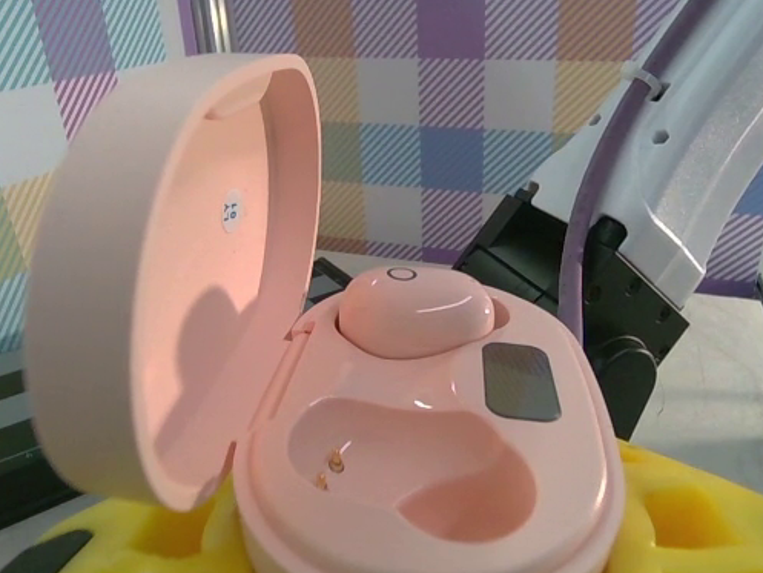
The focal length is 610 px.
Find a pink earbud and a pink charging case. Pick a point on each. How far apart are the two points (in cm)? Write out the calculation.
Pink earbud: at (399, 312), depth ≈ 7.9 cm
Pink charging case: at (410, 429), depth ≈ 6.7 cm
Gap in the image plane ≈ 1.2 cm
Depth gap = 7.9 − 6.7 = 1.2 cm
Straight-line distance = √(gap in the image plane² + depth gap²) = √(1.2² + 1.2²) = 1.7 cm
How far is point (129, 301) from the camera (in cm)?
4.7
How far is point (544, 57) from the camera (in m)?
0.73
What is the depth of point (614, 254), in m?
0.19
